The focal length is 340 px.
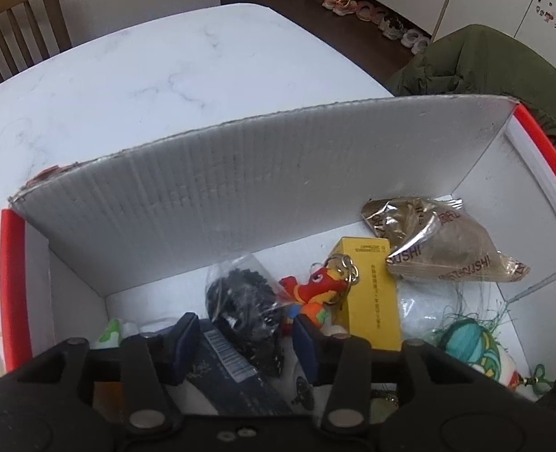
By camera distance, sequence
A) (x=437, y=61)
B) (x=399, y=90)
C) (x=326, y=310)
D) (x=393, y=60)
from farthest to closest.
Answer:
(x=393, y=60) → (x=399, y=90) → (x=437, y=61) → (x=326, y=310)

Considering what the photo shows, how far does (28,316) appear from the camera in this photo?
8.7 centimetres

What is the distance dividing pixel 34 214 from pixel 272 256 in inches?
5.55

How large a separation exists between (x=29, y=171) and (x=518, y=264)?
37.1cm

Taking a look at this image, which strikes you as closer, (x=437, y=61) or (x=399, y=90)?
(x=437, y=61)

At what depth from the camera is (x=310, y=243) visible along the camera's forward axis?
0.716 feet

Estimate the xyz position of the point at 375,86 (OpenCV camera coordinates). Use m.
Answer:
(0.101, -0.142, 0.314)

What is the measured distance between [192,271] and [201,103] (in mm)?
155

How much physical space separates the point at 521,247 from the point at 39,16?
42.20 inches

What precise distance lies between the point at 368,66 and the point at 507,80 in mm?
1278

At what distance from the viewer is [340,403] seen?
2.50 inches

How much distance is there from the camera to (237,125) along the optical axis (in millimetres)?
120

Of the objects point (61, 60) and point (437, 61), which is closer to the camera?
point (61, 60)

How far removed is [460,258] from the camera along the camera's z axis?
0.560ft

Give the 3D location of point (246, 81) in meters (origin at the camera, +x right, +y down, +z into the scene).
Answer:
(-0.028, -0.135, 0.296)

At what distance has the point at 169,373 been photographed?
0.09 m

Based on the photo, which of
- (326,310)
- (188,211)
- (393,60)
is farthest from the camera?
(393,60)

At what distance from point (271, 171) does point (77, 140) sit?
0.20m

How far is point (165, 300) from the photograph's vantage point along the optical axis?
19.1 cm

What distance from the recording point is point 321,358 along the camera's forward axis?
101 millimetres

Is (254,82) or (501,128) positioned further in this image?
(254,82)

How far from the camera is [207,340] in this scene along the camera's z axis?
0.524ft

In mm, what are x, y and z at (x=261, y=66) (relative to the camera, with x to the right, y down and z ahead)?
(-14, -160, 311)
